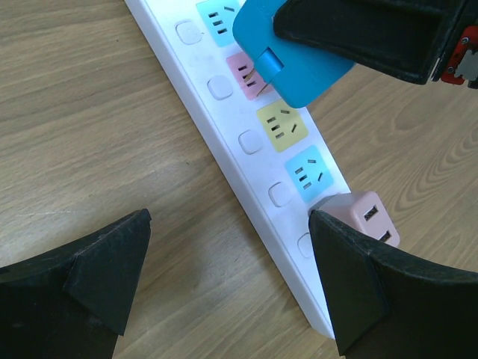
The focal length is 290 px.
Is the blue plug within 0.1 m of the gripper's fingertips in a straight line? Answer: Yes.
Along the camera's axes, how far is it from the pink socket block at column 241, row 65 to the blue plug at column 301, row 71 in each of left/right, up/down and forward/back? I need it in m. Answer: Right by 0.032 m / down by 0.022 m / back by 0.047 m.
